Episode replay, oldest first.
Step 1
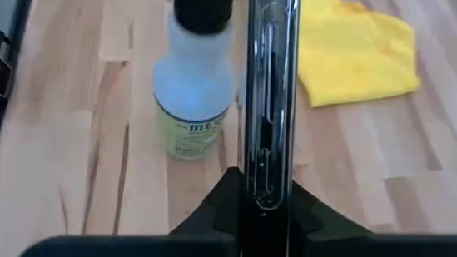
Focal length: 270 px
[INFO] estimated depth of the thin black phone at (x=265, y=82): 6.8 centimetres.
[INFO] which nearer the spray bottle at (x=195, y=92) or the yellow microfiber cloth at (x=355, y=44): The spray bottle.
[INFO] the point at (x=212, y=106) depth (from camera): 22.1 centimetres.
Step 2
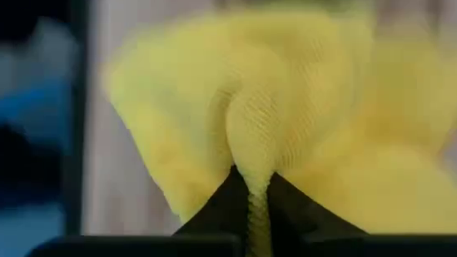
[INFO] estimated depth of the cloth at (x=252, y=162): 9.0 centimetres.
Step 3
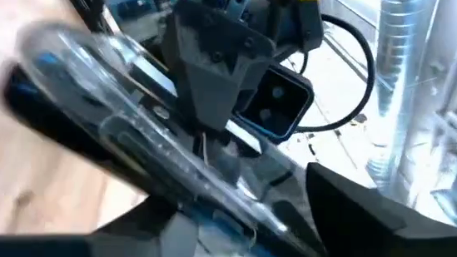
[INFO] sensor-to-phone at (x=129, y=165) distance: 8.7 centimetres.
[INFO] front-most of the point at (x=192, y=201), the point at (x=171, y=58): The point at (x=192, y=201).
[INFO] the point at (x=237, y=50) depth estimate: 15.4 centimetres.
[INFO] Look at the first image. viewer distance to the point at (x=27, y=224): 27.0 centimetres.
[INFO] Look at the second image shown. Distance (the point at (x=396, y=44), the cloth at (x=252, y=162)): 12.9 centimetres.
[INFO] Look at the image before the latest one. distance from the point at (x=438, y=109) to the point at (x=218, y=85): 13.3 centimetres.
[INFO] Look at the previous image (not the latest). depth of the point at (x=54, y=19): 22.8 centimetres.
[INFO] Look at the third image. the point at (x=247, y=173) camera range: 10.9 centimetres.
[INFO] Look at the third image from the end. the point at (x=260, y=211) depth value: 7.0 centimetres.
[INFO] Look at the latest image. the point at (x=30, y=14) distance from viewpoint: 44.8 centimetres.
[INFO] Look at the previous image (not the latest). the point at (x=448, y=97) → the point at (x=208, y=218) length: 16.8 centimetres.
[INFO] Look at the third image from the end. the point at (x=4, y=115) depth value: 31.0 centimetres.
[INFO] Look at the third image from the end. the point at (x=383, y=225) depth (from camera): 30.9 centimetres.
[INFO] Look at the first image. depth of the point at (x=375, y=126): 36.1 centimetres.
